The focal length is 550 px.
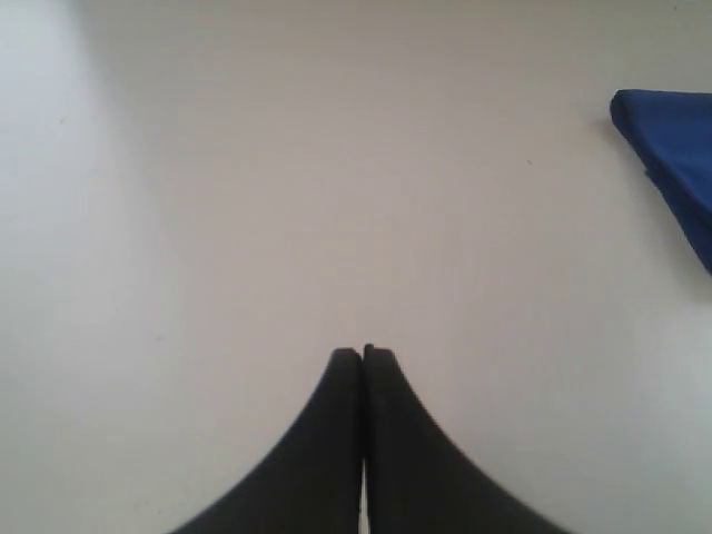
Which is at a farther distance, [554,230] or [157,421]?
[554,230]

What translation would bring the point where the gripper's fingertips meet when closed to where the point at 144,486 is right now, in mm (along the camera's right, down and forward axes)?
(-82, 62, 93)

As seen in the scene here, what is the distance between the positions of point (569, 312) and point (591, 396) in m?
0.050

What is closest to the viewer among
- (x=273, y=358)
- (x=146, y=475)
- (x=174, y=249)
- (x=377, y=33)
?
(x=146, y=475)

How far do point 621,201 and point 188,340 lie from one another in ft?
0.912

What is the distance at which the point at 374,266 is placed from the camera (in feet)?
1.004

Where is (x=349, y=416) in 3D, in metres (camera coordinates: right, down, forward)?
(-0.001, 0.028, 0.087)

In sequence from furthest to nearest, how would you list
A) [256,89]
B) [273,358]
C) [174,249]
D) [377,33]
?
[377,33]
[256,89]
[174,249]
[273,358]

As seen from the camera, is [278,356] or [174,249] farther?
[174,249]

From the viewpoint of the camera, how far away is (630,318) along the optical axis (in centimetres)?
28.1

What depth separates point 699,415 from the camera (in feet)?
0.789

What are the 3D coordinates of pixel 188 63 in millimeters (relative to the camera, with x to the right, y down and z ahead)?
(-149, -161, 497)

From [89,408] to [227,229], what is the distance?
12.5cm

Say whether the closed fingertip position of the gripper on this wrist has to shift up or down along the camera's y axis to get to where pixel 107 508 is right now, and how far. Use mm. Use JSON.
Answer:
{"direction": "down", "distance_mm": 67}

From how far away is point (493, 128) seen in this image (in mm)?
425

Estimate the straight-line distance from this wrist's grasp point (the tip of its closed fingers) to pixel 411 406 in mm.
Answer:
31

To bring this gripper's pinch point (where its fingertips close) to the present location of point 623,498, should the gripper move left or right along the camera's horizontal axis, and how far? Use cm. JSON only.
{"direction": "right", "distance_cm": 10.2}

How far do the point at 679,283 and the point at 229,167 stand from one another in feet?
0.926

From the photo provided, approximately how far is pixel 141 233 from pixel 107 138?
4.54 inches

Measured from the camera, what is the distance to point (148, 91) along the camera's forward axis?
0.453 meters

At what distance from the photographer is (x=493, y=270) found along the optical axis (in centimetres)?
30.5

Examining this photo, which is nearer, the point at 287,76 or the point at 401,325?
the point at 401,325

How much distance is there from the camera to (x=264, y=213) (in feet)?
1.112

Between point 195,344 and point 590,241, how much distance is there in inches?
9.05

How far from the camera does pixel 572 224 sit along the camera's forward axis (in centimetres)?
33.8

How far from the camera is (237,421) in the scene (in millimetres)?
234

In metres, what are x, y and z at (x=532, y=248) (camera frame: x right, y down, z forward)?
(0.104, 0.004, 0.320)
